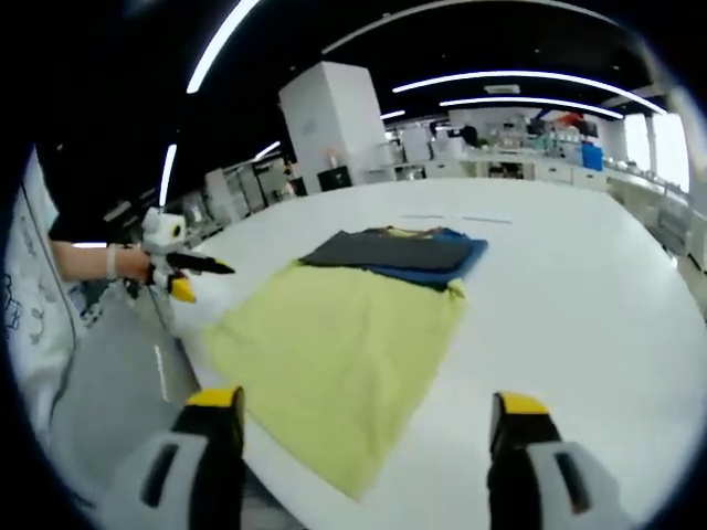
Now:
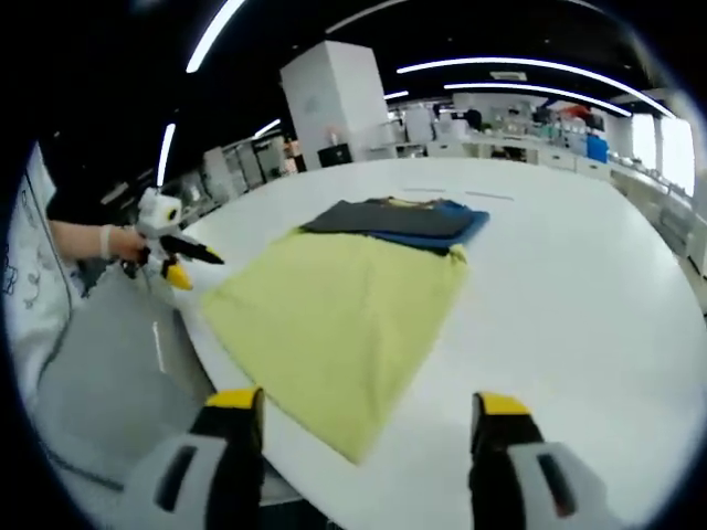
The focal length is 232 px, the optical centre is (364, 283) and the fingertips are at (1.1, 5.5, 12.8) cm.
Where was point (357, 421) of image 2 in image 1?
[355, 457]
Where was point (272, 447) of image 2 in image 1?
[269, 477]
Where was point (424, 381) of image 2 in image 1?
[423, 417]
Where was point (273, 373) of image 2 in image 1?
[272, 409]
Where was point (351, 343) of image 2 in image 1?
[350, 382]
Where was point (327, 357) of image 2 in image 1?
[325, 395]
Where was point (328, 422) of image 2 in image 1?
[326, 457]
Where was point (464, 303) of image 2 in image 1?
[462, 340]
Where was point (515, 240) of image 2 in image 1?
[513, 269]
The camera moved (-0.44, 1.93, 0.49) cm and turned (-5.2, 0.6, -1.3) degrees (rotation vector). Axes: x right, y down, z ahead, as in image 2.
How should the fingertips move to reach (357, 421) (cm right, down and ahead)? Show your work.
In image 1: (355, 457)
Lens distortion: too large to triangulate
Depth by eye ≈ 14.8 cm
Right of the camera ≈ -0.5 cm
Down from the camera ≈ 10.1 cm
From the fingertips = (right, down, depth) − fingertips = (-0.5, 10.1, 14.8) − (1.1, 5.5, 12.8) = (-1.6, 4.6, 2.0) cm
Between the fingers? no
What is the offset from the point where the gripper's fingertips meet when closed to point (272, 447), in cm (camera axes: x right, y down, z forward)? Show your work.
In image 1: (269, 477)
Lens distortion: too large to triangulate
Depth by eye ≈ 14.0 cm
Right of the camera ≈ -7.3 cm
Down from the camera ≈ 13.2 cm
From the fingertips = (right, down, depth) − fingertips = (-7.3, 13.2, 14.0) − (1.1, 5.5, 12.8) = (-8.4, 7.7, 1.2) cm
Between the fingers? no
